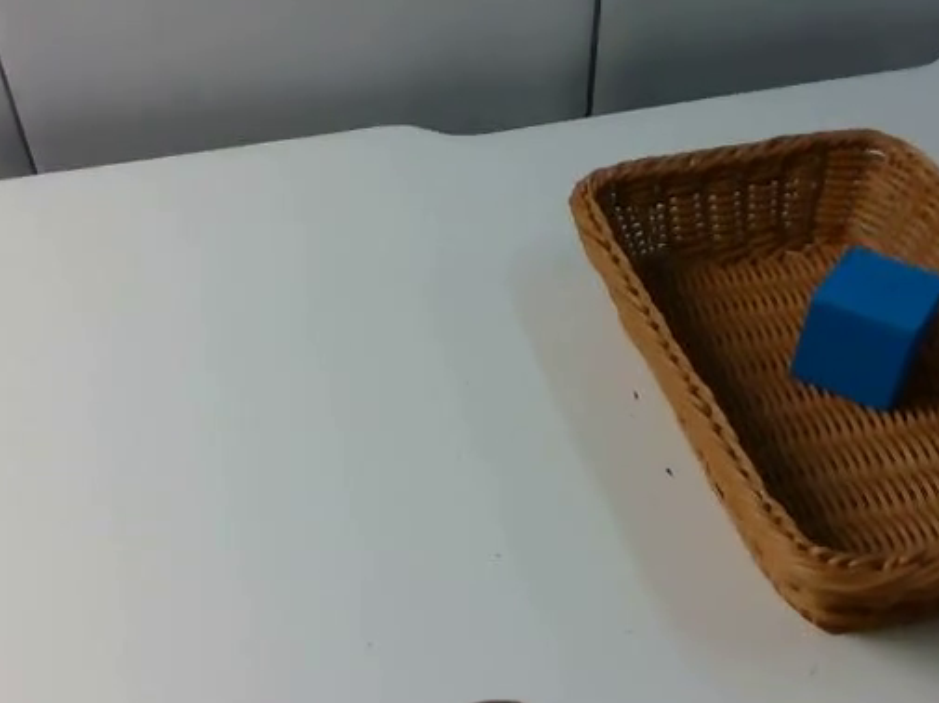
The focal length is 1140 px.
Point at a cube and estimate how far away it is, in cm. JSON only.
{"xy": [867, 326], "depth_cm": 53.6}
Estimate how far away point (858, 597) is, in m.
0.45
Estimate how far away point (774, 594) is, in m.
0.50
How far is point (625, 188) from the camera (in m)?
0.62
